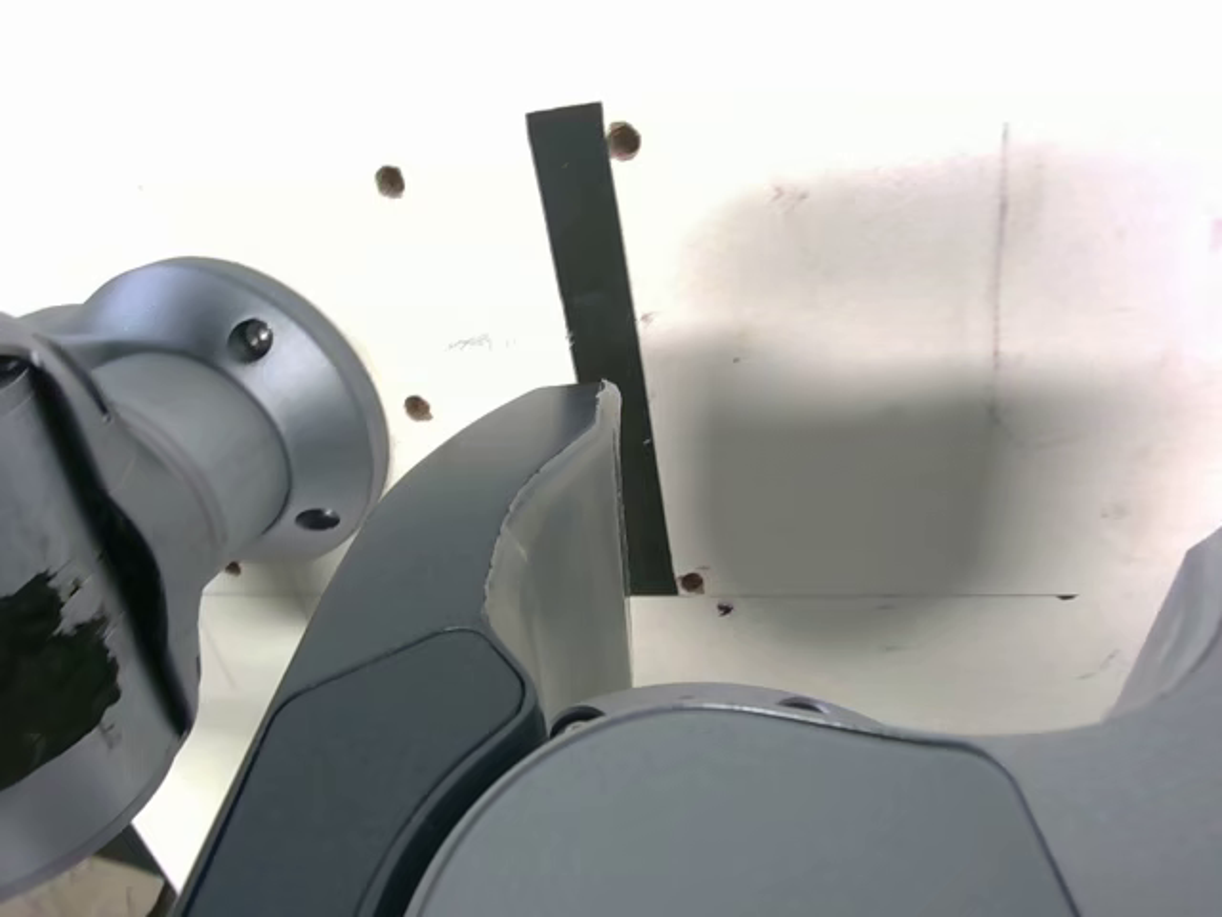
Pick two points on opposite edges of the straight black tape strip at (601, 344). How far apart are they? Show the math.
True size ~ 14.8 cm
Edges: (562, 108), (643, 593)
Size in the image = sqrt((643 - 562)**2 + (593 - 108)**2) = 492 px
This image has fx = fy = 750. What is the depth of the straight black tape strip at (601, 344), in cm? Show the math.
Distance from the camera = focal length * true size / size in the image = 750 * 14.8 / 492 = 22.6 cm
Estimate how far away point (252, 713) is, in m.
0.32
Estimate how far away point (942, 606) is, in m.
0.23
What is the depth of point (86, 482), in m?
0.16
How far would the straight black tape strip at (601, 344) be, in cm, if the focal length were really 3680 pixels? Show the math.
Distance from the camera = focal length * true size / size in the image = 3680 * 14.8 / 492 = 110.7 cm
